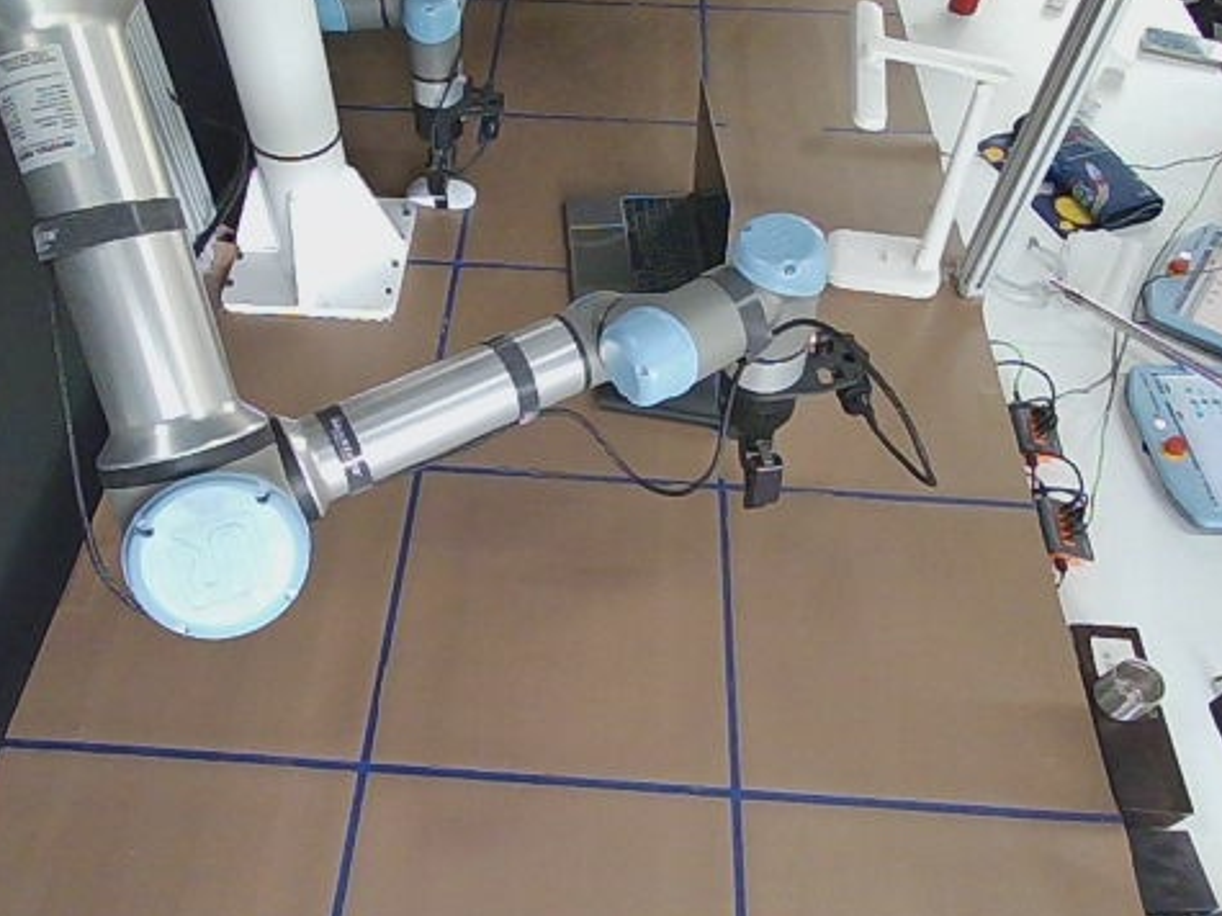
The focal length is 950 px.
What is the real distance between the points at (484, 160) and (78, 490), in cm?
115.7
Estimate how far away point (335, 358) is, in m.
1.361
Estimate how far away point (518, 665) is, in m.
1.090
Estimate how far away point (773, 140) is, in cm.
168.7
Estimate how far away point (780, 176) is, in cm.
162.2
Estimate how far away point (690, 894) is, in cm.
95.2
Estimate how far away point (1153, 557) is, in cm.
130.1
